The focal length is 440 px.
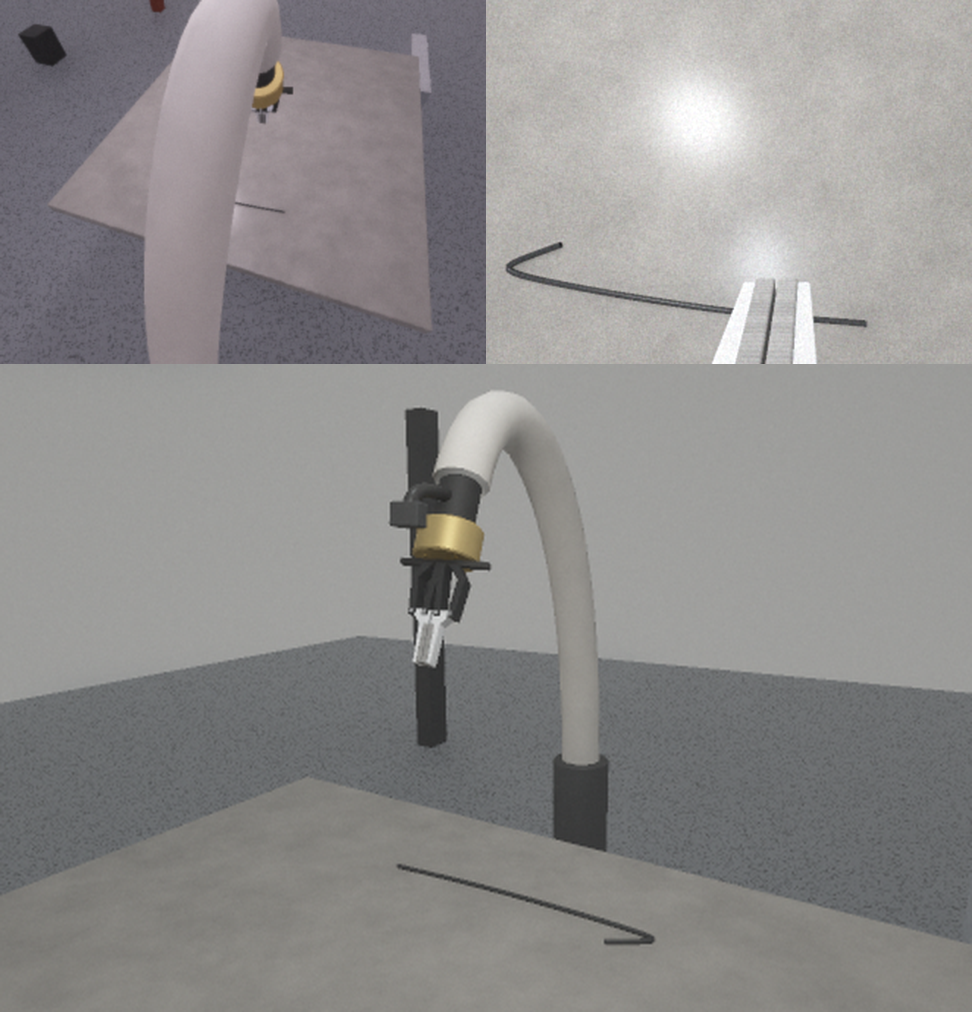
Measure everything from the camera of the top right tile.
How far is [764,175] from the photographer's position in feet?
1.290

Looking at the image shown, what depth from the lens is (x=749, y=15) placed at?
1.374 ft

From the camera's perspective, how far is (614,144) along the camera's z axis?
0.417m

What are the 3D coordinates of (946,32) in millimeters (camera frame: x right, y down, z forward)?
(204, -141, 389)

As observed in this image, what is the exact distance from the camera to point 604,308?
0.395m

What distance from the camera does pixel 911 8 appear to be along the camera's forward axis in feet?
1.305

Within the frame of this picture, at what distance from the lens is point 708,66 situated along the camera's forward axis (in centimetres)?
41.6

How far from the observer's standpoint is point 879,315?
35.9cm

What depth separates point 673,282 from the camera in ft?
1.280

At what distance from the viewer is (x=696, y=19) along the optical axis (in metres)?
0.425
